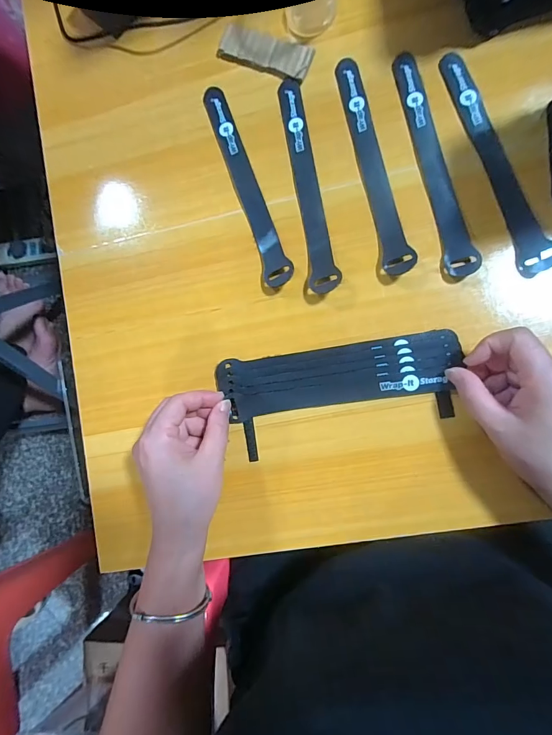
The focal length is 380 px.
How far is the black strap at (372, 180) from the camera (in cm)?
33.6
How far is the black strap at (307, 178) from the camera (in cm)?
34.3
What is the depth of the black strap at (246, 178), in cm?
35.4
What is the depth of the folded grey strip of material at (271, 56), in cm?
35.8
